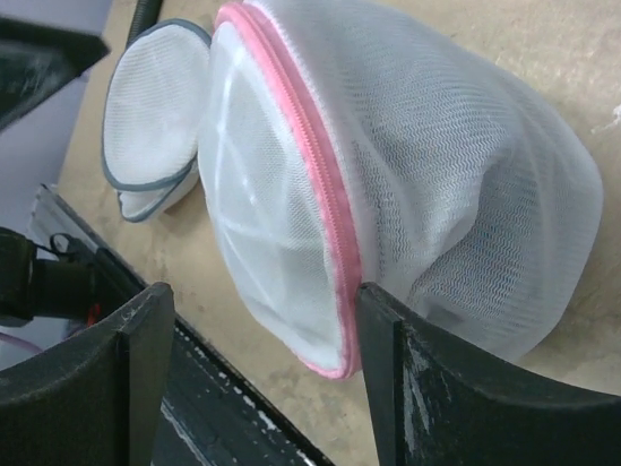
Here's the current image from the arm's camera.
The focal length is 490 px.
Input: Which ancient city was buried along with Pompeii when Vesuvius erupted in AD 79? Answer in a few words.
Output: Herculaneum
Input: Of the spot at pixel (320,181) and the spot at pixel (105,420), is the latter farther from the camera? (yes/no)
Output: No.
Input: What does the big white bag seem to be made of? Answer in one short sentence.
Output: It seems to be made of a fine synthetic mesh.
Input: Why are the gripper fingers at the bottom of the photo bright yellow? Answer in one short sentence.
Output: They aren't bright yellow; the gripper fingers are black or dark grey.
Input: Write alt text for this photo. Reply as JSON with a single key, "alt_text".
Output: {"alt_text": "Dark gripper fingers next to a white mesh bag with pink trim on a tan surface, with a smaller white item edged in grey-blue behind it."}
